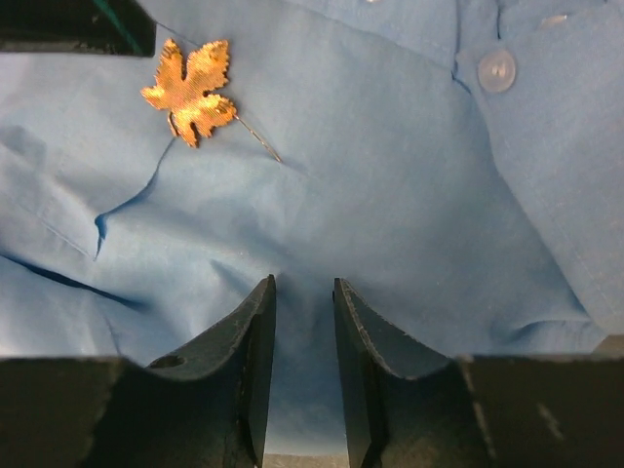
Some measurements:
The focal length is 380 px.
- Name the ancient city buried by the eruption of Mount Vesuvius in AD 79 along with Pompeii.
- Herculaneum
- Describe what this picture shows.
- A gold leaf-shaped ornament lies on a wrinkled blue shirt, with dark gripper fingers at the bottom and a dark object at the top left.
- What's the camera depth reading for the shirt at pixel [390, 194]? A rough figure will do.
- 138 mm.
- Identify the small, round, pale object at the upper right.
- a button
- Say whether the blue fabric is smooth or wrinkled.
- wrinkled
